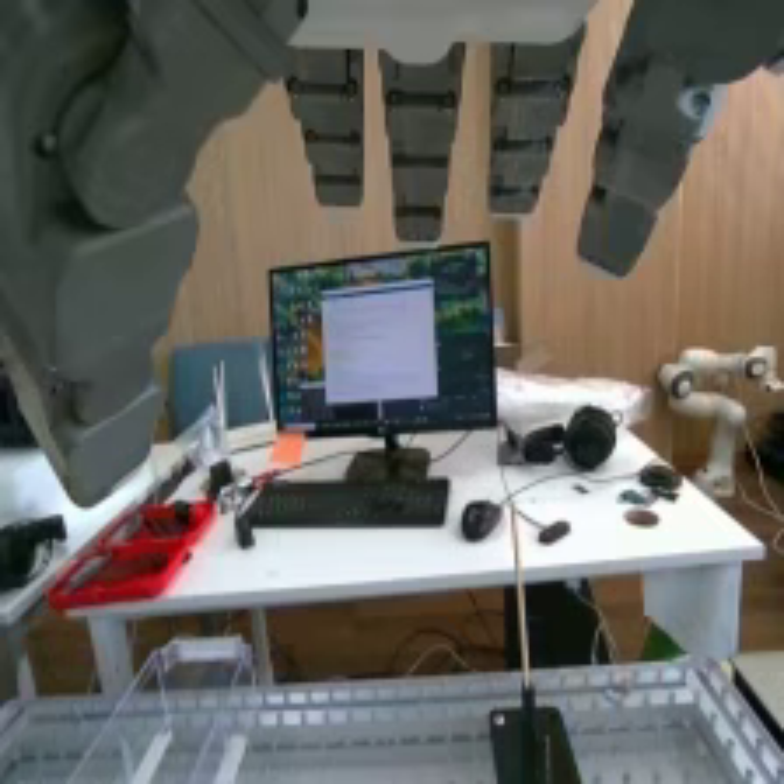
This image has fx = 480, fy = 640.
(1) Who's farther from the camera here, the mouse @ [481, 519] or the keyboard @ [281, 505]?
Solution: keyboard
(2) How far is it from the keyboard @ [281, 505] over to the mouse @ [481, 519] (millimeters)? Number only.
Solution: 443
(3) What's the end-to-end length of the monitor @ [393, 344] (millimeters)? Number only.
Solution: 528
